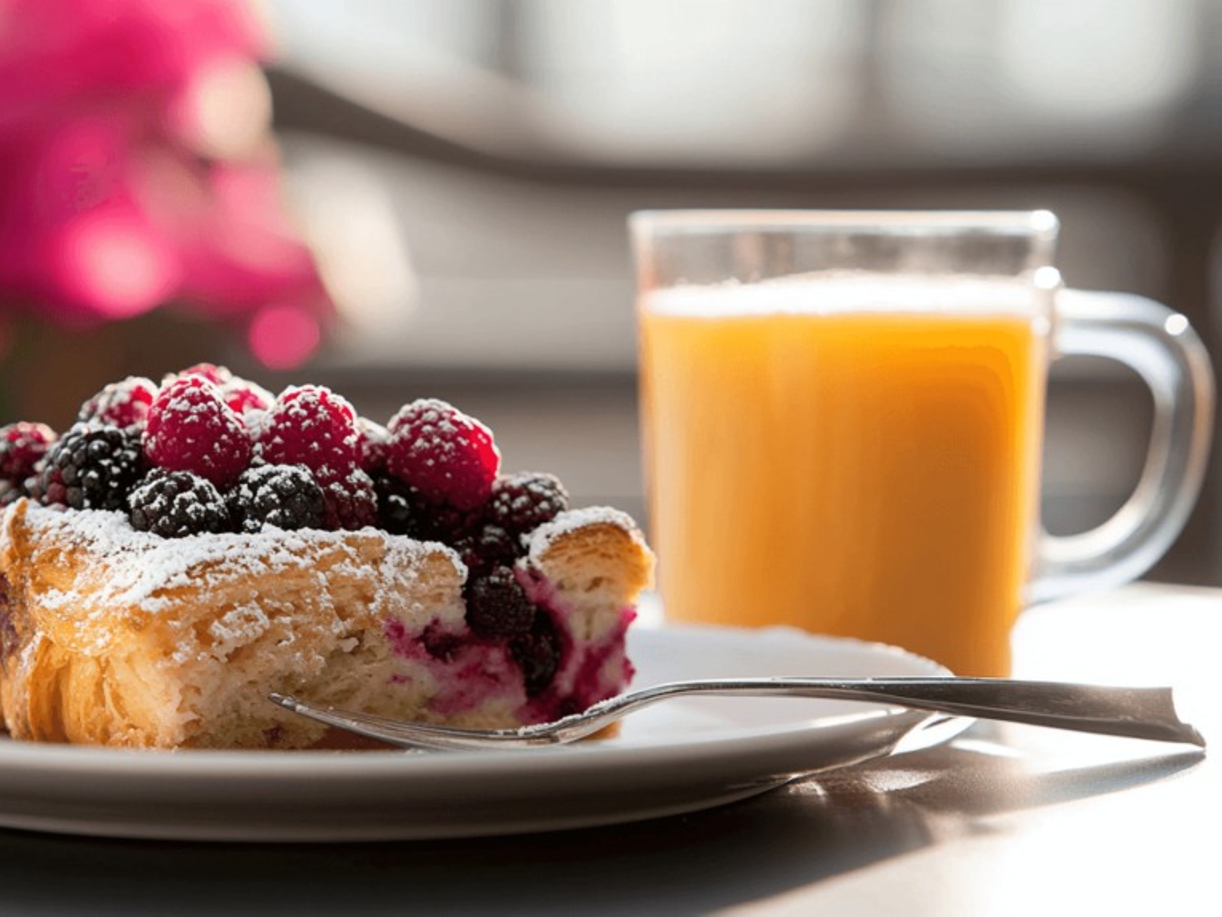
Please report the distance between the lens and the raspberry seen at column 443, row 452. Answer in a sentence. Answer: The camera sees the raspberry seen at column 443, row 452 at a depth of 43.2 centimeters.
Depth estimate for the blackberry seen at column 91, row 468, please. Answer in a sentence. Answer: Along the camera's viewing axis, the blackberry seen at column 91, row 468 is 43.0 centimeters out.
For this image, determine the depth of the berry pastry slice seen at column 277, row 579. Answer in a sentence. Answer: From where the picture was taken, the berry pastry slice seen at column 277, row 579 is about 40.4 centimeters away.
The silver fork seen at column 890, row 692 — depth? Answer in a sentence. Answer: From the lens, the silver fork seen at column 890, row 692 is about 37.8 centimeters away.
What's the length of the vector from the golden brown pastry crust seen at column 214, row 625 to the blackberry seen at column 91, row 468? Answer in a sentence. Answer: The direct distance between the golden brown pastry crust seen at column 214, row 625 and the blackberry seen at column 91, row 468 works out to 4.7 centimeters.
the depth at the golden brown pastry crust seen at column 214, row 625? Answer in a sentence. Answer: The camera's distance to the golden brown pastry crust seen at column 214, row 625 comes out to 39.8 centimeters.
